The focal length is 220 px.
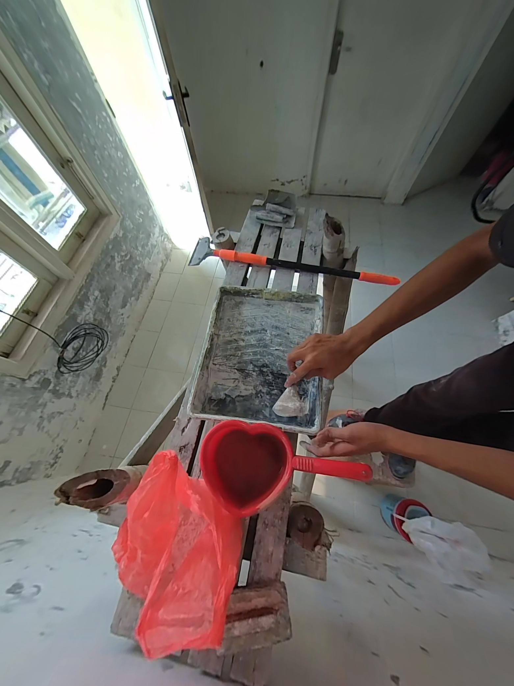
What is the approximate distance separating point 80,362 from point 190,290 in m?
0.98

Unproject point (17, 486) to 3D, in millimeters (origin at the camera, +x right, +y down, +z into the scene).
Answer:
(-1113, 667, 1038)

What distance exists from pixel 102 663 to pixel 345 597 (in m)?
0.60

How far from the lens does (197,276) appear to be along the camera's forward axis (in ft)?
6.54

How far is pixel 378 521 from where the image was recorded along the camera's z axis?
1.26 metres

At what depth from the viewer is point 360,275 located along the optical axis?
26.84 inches

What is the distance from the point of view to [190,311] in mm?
1984

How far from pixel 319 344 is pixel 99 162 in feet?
5.62

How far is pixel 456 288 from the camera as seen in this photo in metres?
0.38

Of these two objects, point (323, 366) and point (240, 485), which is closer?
point (323, 366)

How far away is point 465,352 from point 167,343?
8.249 feet

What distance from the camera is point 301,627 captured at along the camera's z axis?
499 millimetres

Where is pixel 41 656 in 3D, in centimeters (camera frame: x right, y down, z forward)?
(-34.4, 50.1, 35.7)

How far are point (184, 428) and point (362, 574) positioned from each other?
862 mm

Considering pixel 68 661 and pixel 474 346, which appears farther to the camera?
pixel 474 346

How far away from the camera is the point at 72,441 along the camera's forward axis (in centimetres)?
134.8

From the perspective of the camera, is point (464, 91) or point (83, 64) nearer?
point (83, 64)

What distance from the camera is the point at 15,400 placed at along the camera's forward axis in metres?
1.01

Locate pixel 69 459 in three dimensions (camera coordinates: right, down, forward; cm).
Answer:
(-112.0, 69.6, 133.1)

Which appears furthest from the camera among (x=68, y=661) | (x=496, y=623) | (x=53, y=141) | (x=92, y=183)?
(x=92, y=183)

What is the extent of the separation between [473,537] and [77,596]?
1393 mm

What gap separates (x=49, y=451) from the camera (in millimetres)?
1209

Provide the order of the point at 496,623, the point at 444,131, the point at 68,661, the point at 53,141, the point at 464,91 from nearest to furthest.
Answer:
the point at 68,661, the point at 496,623, the point at 53,141, the point at 464,91, the point at 444,131
